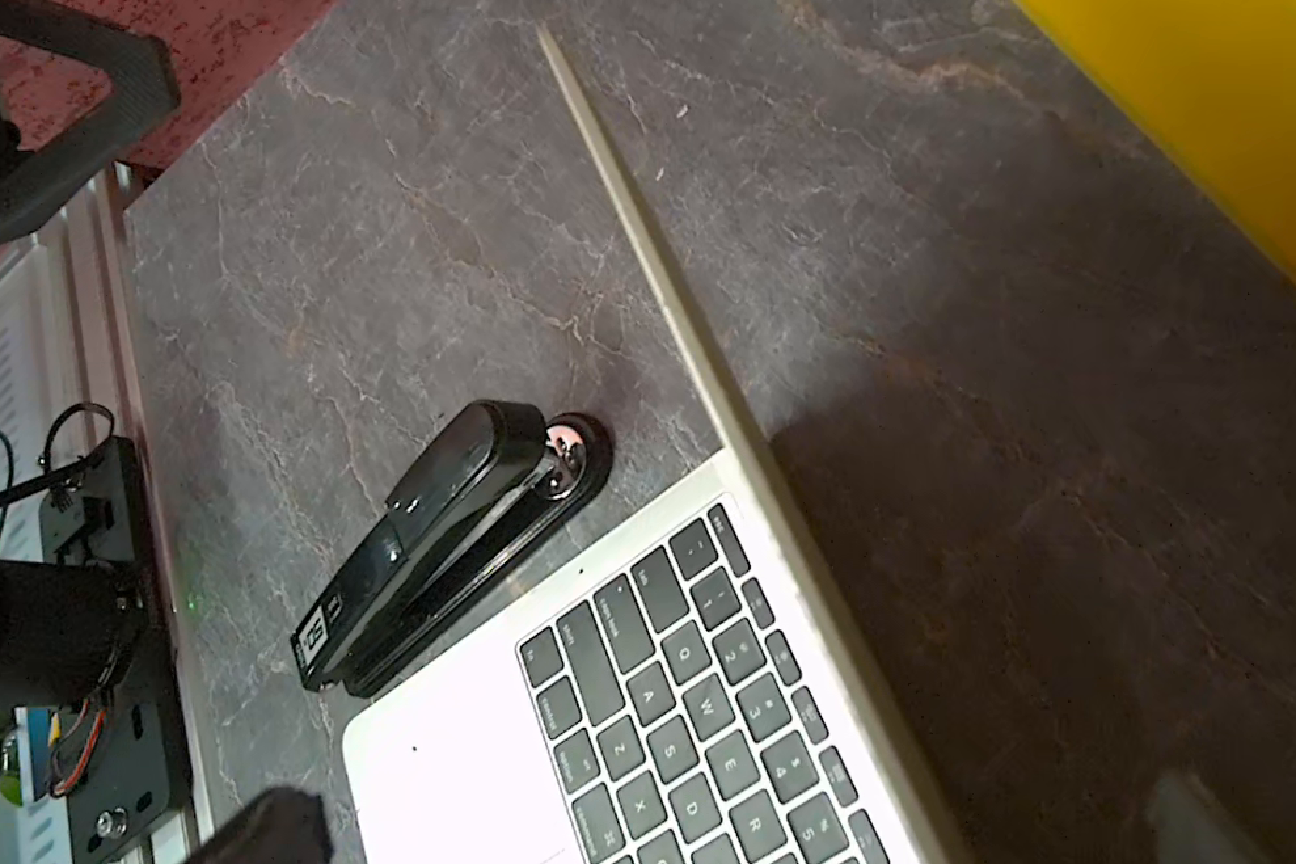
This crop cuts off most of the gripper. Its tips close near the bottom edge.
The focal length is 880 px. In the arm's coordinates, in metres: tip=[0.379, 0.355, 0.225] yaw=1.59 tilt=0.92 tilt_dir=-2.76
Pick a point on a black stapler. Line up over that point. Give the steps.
Black stapler: pixel (459, 538)
Spot straight below the gripper: (1014, 754)
Error right in the image: about -0.196 m
Error up in the image: about 0.068 m
Image right, in the arm's axes = (cos(yaw), sin(yaw)) = (cos(1.59), sin(1.59)) = (-0.019, 1.000)
Image up, in the arm's axes = (-sin(yaw), cos(yaw)) = (-1.000, -0.019)
Move = error right * image right + error up * image up = -0.196 * (-0.019, 1.000) + 0.068 * (-1.000, -0.019) = (-0.064, -0.197) m
Goal = tip + move = (0.379, 0.355) + (-0.064, -0.197) = (0.315, 0.158) m
Distance to move = sqrt((-0.064)^2 + (-0.197)^2) = 0.207 m
Lined up already (within 0.02 m)? 0.207 >= 0.02, so no
